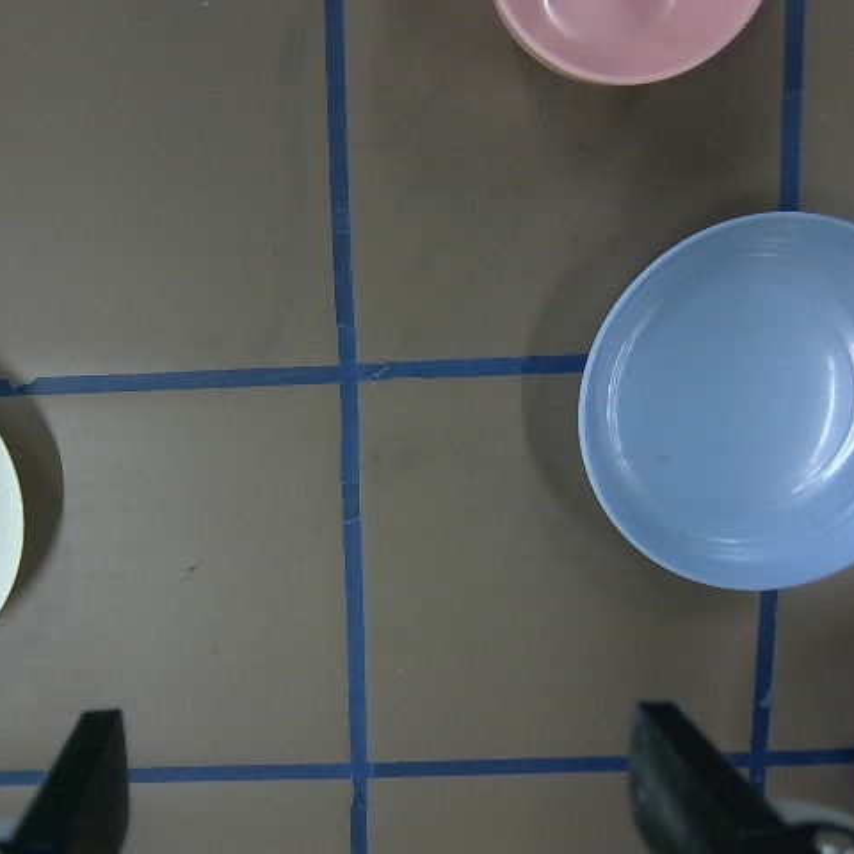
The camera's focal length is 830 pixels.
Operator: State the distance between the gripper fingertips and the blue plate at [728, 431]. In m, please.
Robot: 0.374m.
